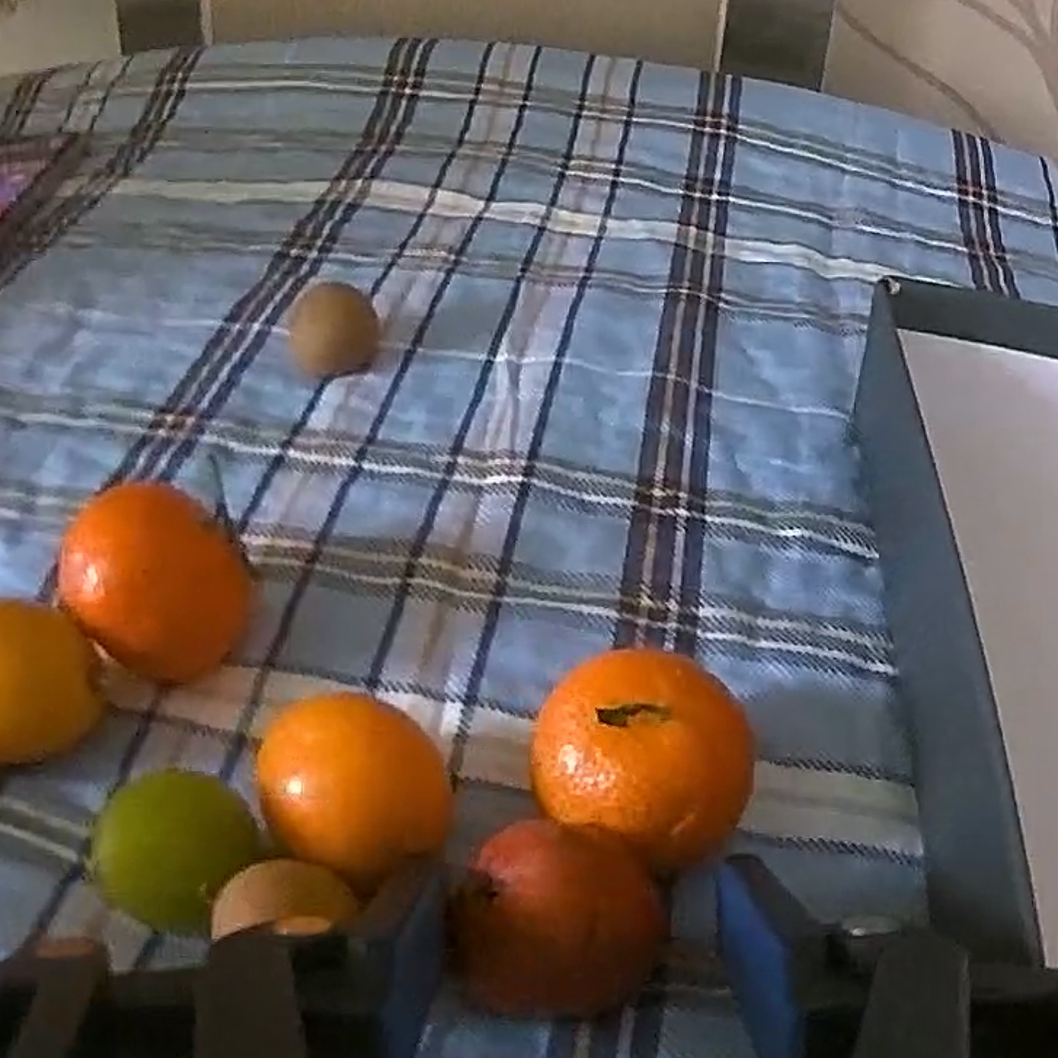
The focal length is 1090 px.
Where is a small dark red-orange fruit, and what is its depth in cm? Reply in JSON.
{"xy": [556, 917], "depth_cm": 14.6}
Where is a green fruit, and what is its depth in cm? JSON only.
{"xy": [173, 844], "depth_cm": 15.5}
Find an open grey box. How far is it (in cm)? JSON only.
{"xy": [940, 652], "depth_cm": 18.2}
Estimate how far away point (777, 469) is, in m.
0.26
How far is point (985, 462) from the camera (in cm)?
26.1
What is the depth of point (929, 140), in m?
0.39
